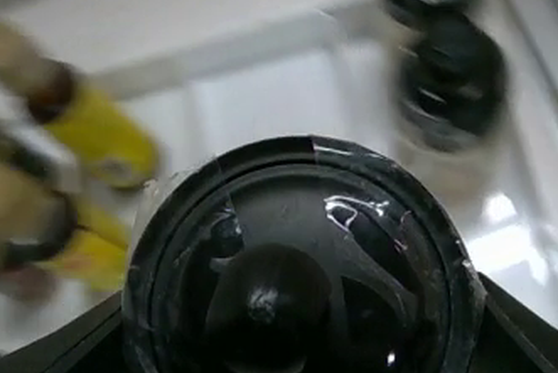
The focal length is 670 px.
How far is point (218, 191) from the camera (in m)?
0.114
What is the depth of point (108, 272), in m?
0.351
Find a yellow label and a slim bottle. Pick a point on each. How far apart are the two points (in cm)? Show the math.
Yellow label: at (110, 145), depth ≈ 37.7 cm
Slim bottle: at (76, 113), depth ≈ 34.2 cm
Offset in the image plane ≈ 1.5 cm
Depth offset = 37.7 − 34.2 = 3.5 cm
Distance = √(offset in the image plane² + depth offset²) = √(1.5² + 3.5²) = 3.8 cm
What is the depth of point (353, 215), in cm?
11.3
